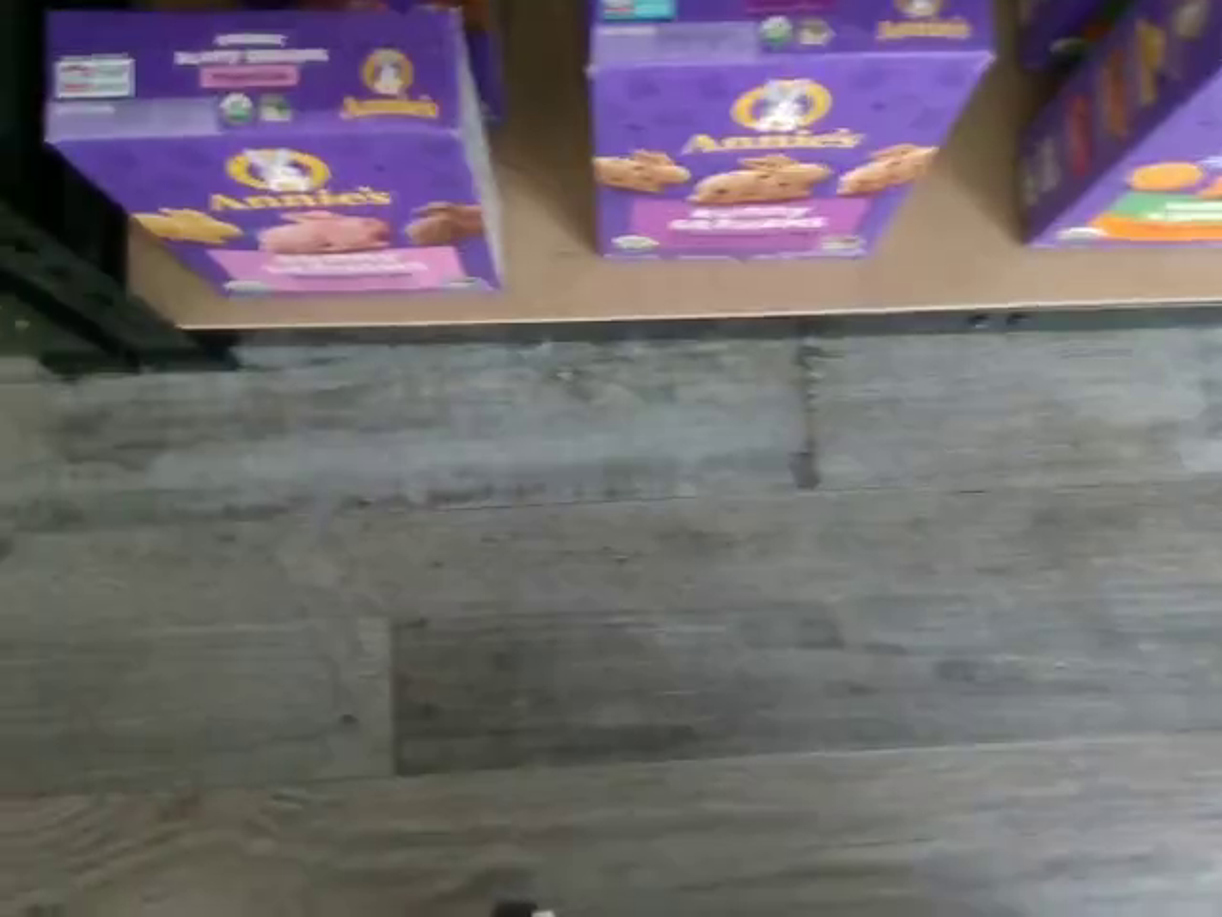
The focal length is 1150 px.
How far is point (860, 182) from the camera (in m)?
0.495
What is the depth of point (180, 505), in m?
0.641
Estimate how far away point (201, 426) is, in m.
0.648
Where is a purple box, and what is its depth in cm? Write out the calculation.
Position in the image: (770, 128)
Opposite edges: (596, 129), (948, 129)
Span in the image = 948 - 596 = 352 px
Real span ≈ 13.6 cm
Depth = focal length · real span / span in the image = 1150 · 13.6 / 352 = 44.4 cm
